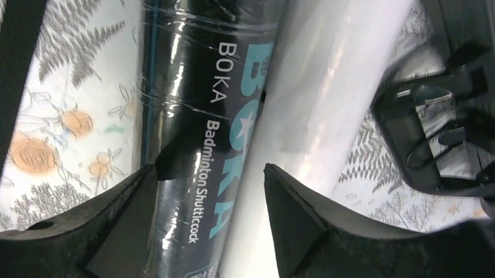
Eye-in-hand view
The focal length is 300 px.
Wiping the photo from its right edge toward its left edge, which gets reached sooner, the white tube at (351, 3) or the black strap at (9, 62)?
The white tube
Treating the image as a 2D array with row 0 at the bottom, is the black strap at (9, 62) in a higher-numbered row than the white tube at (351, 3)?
No
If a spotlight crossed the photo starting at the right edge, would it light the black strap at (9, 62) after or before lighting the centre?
After
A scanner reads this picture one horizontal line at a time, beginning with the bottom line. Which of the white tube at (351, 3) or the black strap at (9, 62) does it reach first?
The black strap
